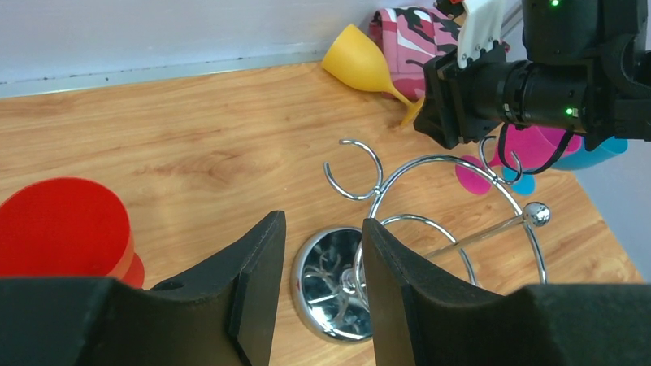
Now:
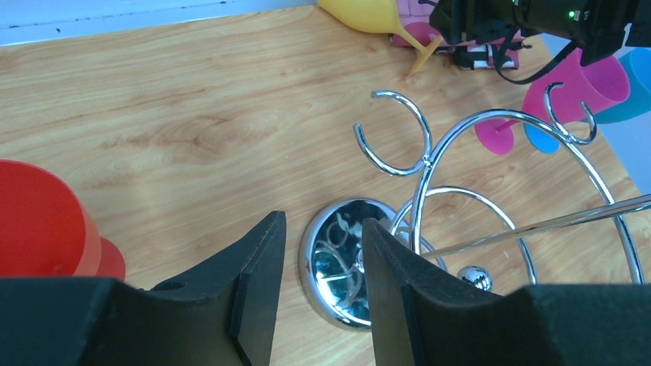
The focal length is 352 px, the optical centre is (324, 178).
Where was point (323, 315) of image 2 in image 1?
[309, 327]
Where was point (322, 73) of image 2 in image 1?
[320, 119]
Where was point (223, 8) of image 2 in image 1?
[240, 63]
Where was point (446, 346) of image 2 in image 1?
on the gripper
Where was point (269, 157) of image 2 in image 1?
[271, 188]
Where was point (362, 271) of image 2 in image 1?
[345, 290]
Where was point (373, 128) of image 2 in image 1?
[364, 166]
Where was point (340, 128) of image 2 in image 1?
[334, 166]
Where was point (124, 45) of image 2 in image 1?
[158, 92]
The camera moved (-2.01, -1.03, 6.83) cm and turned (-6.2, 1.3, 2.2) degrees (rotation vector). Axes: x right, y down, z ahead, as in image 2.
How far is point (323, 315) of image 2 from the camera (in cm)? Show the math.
Same point in image 1: (309, 327)
Lens distortion: small
With the camera's turn undone = (309, 327) rotated by (6.2, -1.3, -2.2) degrees = (307, 285)
Parallax in y = 285 − 315 = -30 px
Pixels from centre = 285 − 178 = 107 px
Depth = (focal length × move down − pixels from centre × move ahead) / parallax = (352 × (-1.03) − 107 × 6.83) / (-30) = (-362.56 − 730.81) / (-30) = -1093.37 / (-30) = 36.4 cm
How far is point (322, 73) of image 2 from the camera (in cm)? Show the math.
Same point in image 1: (320, 119)
Lens distortion: small
With the camera's turn undone = (320, 119) rotated by (6.2, -1.3, -2.2) degrees = (309, 79)
Parallax in x = 309 − 322 = -13 px
Pixels from centre = 309 − 324 = -15 px
Depth = (focal length × move right − pixels from centre × move ahead) / parallax = (352 × (-2.01) − (-15) × 6.83) / (-13) = (-707.52 − (-102.45)) / (-13) = -605.07 / (-13) = 46.5 cm
